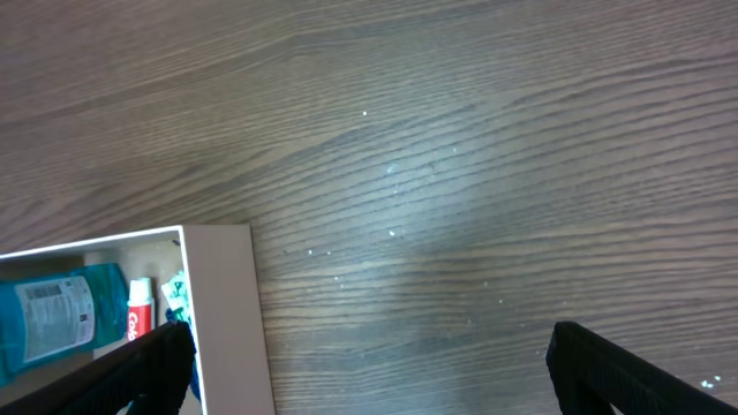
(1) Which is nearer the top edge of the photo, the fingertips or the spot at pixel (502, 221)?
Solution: the spot at pixel (502, 221)
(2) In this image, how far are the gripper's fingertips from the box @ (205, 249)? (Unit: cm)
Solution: 21.2
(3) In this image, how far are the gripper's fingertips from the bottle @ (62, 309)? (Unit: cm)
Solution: 32.3
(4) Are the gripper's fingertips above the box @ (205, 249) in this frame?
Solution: no
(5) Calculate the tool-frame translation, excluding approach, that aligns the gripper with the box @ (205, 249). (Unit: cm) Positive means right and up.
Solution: (-11.7, -7.1)
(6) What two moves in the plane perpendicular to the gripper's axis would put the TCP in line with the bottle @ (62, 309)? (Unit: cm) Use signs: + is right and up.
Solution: (-24.6, -12.9)
